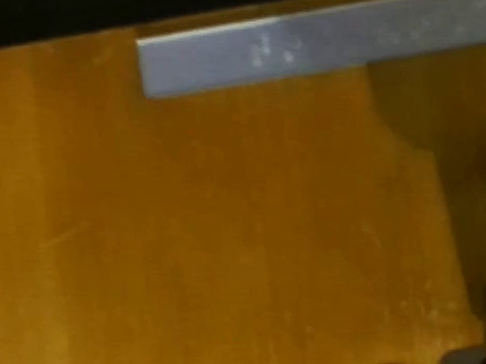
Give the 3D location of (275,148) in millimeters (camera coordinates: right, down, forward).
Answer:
(8, -8, 194)

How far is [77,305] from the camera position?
0.206 meters

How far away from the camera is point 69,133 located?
0.208m

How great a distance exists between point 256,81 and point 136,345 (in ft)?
0.237

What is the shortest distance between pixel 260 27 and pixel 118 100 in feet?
0.133

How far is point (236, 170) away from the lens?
0.196 m

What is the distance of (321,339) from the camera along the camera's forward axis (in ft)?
0.615

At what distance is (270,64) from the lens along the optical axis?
19.1cm

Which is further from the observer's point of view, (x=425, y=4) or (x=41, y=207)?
(x=41, y=207)

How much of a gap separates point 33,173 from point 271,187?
0.199ft

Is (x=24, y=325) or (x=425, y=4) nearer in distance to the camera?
(x=425, y=4)

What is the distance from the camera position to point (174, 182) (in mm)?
201

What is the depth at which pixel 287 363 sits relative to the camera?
19.0cm

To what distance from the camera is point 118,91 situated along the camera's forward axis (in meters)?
0.205

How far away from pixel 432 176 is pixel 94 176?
3.31 inches

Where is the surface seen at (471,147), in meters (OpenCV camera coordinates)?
(0.054, -0.009, 0.181)

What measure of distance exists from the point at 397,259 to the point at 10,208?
0.322ft

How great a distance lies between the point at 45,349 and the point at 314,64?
0.098 meters

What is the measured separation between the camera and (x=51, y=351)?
0.208 m

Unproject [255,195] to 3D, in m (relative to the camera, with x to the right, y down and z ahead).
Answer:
(0.003, 0.003, 0.195)
